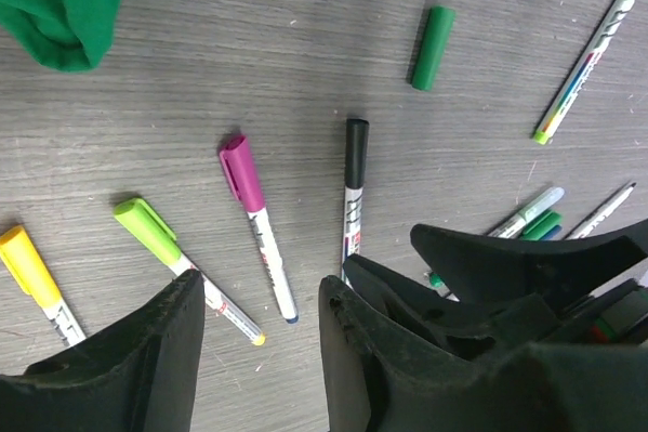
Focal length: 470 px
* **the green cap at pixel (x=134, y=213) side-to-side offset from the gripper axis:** 6 cm to the left
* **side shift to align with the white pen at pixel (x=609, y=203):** 33 cm to the right
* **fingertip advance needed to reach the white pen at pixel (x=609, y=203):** 22 cm
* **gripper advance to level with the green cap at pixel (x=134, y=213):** 6 cm
